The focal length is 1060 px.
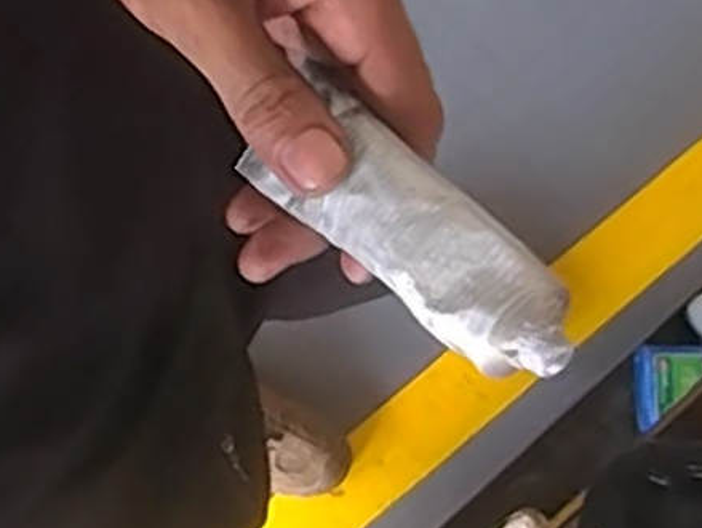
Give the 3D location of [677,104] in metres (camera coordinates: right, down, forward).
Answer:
(0.520, -0.254, 1.658)

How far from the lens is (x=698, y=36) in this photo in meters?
1.65

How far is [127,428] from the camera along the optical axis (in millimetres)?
402

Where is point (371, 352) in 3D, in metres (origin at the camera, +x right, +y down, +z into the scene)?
(0.027, 0.115, 1.378)

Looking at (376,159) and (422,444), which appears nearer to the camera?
(376,159)

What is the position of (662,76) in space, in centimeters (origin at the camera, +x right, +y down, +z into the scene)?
(50.0, -30.2, 166.9)

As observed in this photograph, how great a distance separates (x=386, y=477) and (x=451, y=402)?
0.13 meters

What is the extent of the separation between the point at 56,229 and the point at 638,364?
1034 millimetres

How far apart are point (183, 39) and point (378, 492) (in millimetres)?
1106

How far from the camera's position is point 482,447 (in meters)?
1.34

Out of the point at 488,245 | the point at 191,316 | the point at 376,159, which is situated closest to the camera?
the point at 488,245

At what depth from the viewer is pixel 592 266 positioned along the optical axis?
1.50m

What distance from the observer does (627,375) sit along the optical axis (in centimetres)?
131.4

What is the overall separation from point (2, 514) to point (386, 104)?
0.694 feet

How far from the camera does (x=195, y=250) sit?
39.6cm

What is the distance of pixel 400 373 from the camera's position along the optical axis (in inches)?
53.83

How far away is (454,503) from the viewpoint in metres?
1.33

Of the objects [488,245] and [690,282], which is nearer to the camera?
[488,245]

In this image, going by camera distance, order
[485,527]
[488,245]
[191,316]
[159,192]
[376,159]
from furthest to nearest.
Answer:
[485,527], [191,316], [159,192], [376,159], [488,245]

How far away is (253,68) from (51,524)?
0.666 feet

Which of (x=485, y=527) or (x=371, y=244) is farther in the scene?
(x=485, y=527)

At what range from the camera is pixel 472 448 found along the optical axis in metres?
1.35

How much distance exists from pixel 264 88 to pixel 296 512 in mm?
1108
